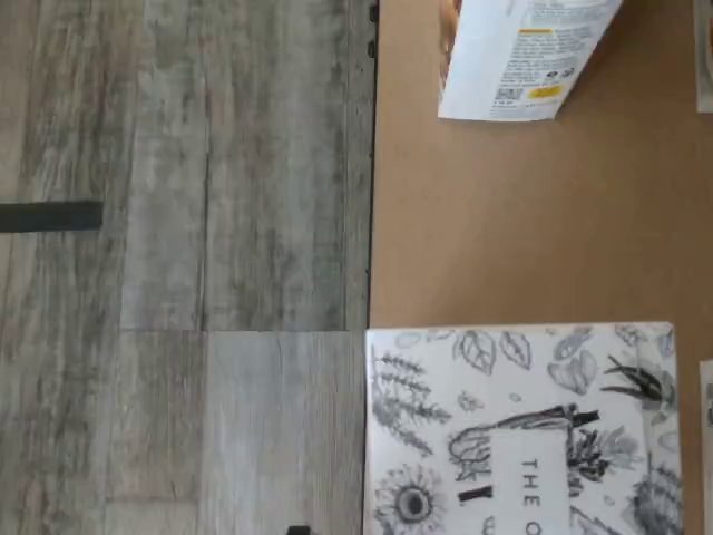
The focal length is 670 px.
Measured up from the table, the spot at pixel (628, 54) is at 0.0 cm.
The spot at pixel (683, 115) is 0.0 cm above the table.
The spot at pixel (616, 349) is 18.4 cm above the table.
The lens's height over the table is 32.4 cm.
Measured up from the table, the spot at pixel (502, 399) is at 18.5 cm.
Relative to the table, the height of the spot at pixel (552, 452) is 18.6 cm.
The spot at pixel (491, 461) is 18.5 cm above the table.
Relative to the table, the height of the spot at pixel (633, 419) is 18.5 cm.
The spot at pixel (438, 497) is 18.5 cm above the table.
